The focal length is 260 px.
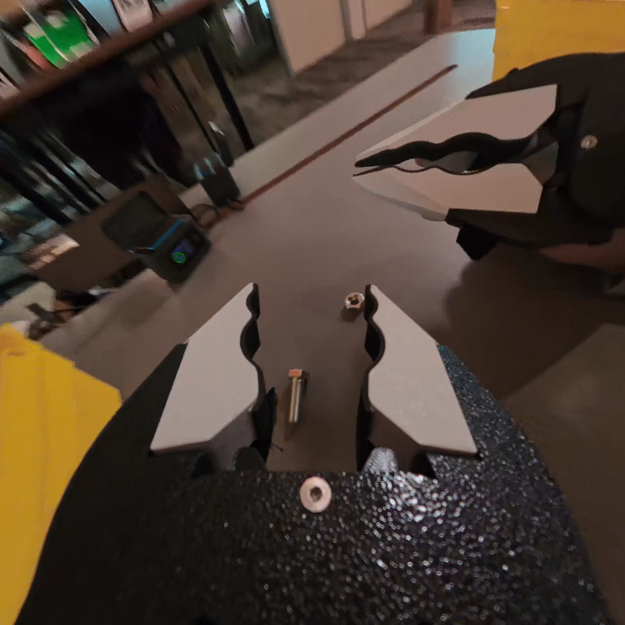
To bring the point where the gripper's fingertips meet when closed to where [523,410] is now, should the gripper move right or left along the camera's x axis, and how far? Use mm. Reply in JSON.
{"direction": "right", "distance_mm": 127}

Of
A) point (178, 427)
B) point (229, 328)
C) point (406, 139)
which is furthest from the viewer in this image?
point (406, 139)

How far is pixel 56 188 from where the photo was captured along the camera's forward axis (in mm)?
1139

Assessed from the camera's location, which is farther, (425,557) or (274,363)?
(274,363)

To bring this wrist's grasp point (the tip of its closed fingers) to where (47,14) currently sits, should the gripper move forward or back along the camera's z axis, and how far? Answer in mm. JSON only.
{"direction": "forward", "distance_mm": 835}

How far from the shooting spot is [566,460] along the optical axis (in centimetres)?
13.9

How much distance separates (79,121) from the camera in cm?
127.6

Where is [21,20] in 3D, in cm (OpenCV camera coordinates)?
(-117.7, -118.0, 106.1)

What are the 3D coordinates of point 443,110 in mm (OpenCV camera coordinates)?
(74, -114, 148)

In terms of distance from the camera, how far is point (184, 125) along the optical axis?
3.125m

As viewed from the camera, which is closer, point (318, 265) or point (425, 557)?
point (425, 557)

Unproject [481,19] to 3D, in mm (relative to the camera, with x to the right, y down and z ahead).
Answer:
(1592, -2769, 2474)

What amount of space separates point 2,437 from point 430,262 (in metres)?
0.303

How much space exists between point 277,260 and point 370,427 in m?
0.259

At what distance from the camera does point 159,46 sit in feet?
3.697

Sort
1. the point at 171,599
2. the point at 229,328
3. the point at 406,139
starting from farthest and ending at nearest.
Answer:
1. the point at 406,139
2. the point at 229,328
3. the point at 171,599

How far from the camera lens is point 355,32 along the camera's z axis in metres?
3.369

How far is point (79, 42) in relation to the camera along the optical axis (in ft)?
3.512

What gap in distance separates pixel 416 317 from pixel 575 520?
0.447ft

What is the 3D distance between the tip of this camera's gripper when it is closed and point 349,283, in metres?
0.110

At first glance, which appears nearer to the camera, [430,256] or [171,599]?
[171,599]

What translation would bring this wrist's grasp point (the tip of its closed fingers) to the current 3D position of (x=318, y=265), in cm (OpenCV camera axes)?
(0.7, -3.6, 13.2)

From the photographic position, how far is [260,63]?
3.881 metres

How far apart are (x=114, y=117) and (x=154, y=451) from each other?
1826 mm

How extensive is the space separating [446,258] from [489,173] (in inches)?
4.16

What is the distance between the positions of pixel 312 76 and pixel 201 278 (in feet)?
12.699

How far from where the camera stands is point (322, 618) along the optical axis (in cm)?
3.7
